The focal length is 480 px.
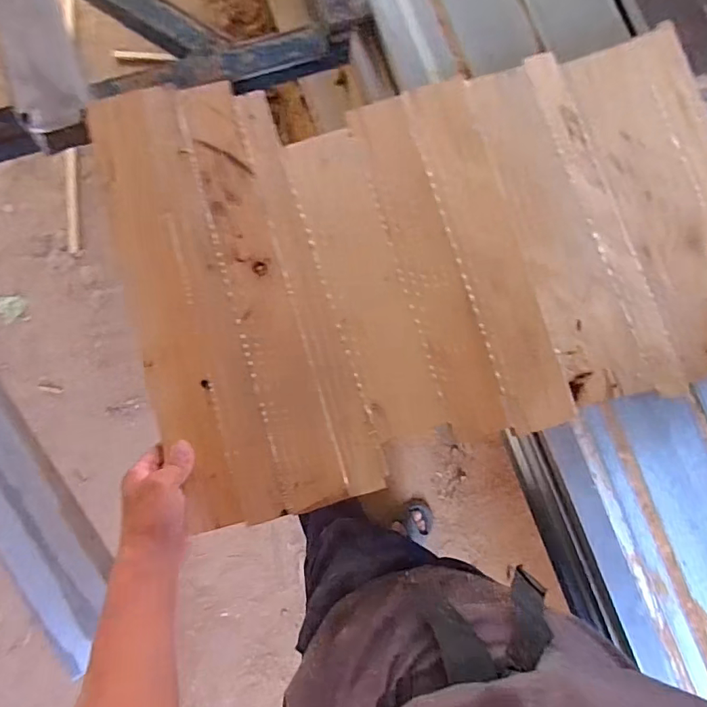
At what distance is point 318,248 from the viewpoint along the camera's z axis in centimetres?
54.5

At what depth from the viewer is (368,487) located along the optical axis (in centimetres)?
50.0

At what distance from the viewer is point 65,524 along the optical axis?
0.488 meters

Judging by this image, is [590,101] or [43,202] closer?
[590,101]

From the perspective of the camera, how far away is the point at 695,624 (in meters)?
0.509

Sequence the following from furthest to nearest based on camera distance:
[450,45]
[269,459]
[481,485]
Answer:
1. [481,485]
2. [450,45]
3. [269,459]

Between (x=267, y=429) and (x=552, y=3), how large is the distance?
25.20 inches

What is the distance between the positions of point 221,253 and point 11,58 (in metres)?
0.338

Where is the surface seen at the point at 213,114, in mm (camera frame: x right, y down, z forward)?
(-159, -270, 568)

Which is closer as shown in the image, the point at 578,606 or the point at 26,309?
the point at 578,606

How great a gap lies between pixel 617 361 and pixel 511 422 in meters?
0.133

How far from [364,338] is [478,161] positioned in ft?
0.796

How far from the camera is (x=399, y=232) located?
0.547m

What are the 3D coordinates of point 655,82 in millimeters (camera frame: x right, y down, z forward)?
(352, -312, 586)

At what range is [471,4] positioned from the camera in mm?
633

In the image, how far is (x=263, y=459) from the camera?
49.7 cm

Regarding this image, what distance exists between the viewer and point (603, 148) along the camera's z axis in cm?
56.7

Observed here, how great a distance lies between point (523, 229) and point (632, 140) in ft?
0.536

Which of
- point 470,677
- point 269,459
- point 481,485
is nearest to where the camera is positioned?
point 470,677

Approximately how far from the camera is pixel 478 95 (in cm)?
57.7

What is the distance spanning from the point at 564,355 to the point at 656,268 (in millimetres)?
145

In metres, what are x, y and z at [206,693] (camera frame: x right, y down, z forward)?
(-0.387, 0.903, 1.201)

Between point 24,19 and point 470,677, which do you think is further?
point 24,19
